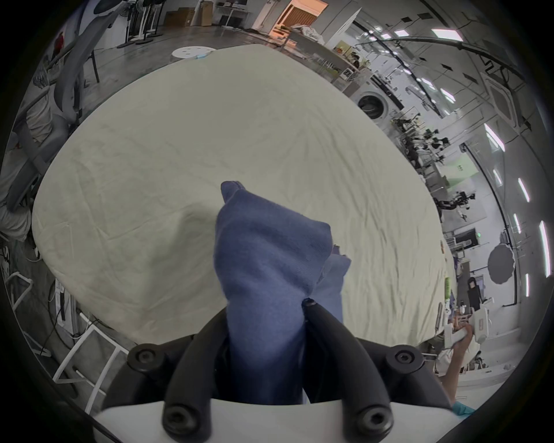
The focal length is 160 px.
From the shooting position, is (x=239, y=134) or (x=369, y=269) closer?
(x=239, y=134)

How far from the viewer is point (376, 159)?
0.504m

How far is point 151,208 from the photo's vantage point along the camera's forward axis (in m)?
0.150

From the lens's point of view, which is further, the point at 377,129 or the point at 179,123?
the point at 377,129

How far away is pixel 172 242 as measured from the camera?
154 mm

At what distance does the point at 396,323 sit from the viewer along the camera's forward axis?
304 mm

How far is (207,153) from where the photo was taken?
0.205 m

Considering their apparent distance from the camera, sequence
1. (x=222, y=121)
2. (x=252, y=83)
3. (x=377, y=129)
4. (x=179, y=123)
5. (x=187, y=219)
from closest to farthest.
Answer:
1. (x=187, y=219)
2. (x=179, y=123)
3. (x=222, y=121)
4. (x=252, y=83)
5. (x=377, y=129)

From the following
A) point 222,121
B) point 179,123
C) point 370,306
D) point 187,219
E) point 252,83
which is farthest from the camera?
point 252,83

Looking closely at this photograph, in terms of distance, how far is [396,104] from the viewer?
1302 millimetres

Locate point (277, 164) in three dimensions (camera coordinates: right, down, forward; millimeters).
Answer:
(1, -94, 258)

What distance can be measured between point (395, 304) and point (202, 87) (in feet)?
2.248

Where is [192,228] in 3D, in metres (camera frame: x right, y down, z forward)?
(-0.095, 0.007, 0.169)

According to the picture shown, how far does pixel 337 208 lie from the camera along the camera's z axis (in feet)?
0.971

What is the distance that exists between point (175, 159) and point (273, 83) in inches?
15.39

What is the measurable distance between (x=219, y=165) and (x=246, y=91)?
0.237m

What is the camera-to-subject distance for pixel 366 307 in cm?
26.6

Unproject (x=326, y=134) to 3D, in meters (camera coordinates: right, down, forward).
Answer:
(0.129, -0.230, 0.378)

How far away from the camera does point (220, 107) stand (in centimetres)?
24.2

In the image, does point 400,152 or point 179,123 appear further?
point 400,152

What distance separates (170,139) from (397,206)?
64.2 cm

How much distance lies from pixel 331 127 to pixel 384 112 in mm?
1970

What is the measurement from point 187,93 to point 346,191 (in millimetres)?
386
